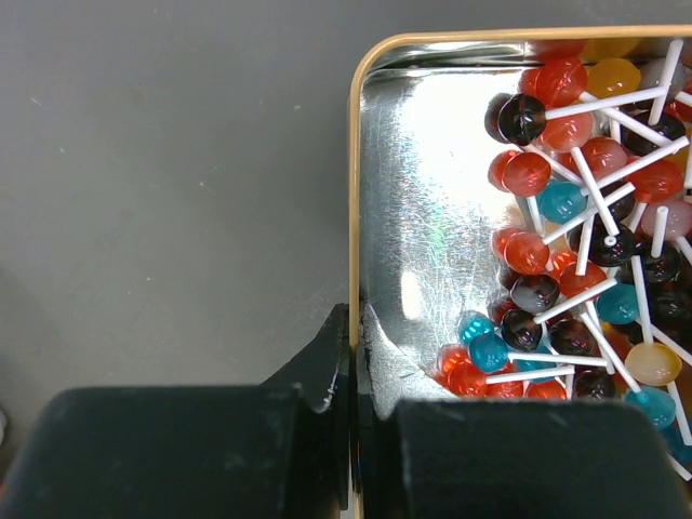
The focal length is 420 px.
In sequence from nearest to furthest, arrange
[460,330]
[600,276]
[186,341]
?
[600,276] < [460,330] < [186,341]

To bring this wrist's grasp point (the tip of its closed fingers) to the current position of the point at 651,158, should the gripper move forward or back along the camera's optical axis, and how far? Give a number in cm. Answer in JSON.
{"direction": "back", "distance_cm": 2.0}

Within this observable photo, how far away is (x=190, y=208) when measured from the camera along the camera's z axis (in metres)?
0.19

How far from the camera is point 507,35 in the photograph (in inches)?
4.36

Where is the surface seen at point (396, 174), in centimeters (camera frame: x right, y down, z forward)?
(1.7, -3.2, 15.9)

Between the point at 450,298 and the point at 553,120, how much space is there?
73mm

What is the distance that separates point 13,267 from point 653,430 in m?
0.28

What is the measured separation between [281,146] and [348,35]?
5.0cm

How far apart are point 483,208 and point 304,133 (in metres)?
0.08

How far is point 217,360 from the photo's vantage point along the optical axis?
211 mm

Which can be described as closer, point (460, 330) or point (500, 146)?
point (500, 146)

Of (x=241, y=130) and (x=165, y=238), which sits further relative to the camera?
(x=165, y=238)

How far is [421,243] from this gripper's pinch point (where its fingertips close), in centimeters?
4.0

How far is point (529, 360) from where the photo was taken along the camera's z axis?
16.0cm

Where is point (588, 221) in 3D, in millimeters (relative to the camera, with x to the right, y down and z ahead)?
(80, -13, 141)

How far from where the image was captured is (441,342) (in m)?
0.17

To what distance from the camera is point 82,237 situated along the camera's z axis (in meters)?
0.21

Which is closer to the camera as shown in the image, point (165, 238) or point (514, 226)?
point (514, 226)

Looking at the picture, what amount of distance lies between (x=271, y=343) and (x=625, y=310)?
0.15m

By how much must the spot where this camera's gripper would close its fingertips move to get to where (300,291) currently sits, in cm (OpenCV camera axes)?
(-2.4, -0.5, 4.1)

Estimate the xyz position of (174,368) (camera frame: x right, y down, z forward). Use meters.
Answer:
(-0.092, 0.056, 0.218)

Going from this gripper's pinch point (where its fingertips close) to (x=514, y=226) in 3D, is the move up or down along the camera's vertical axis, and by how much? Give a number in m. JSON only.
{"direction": "up", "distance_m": 0.032}

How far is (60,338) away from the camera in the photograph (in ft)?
0.76

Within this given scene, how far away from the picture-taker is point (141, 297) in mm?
211

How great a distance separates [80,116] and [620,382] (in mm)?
249

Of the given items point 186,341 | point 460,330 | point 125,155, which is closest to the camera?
point 460,330

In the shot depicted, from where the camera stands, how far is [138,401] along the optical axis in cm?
3.4
